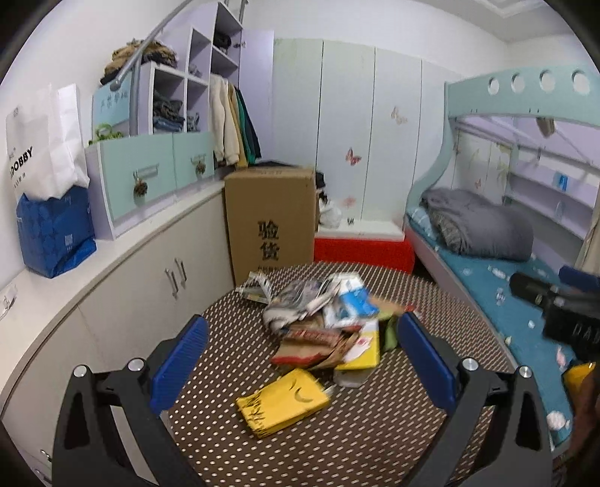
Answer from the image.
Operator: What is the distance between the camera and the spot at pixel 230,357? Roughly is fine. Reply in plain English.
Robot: The spot at pixel 230,357 sits 12in from the camera.
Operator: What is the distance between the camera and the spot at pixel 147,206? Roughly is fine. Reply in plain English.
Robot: The spot at pixel 147,206 sits 26in from the camera.
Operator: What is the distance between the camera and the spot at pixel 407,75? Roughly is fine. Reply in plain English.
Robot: The spot at pixel 407,75 sits 50in from the camera.
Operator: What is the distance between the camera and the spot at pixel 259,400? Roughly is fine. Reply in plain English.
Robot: The spot at pixel 259,400 sits 8in from the camera.
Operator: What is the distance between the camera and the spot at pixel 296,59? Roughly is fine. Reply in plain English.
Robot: The spot at pixel 296,59 sits 50in from the camera.
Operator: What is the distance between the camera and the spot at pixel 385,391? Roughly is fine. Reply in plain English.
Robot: The spot at pixel 385,391 sits 10in from the camera.
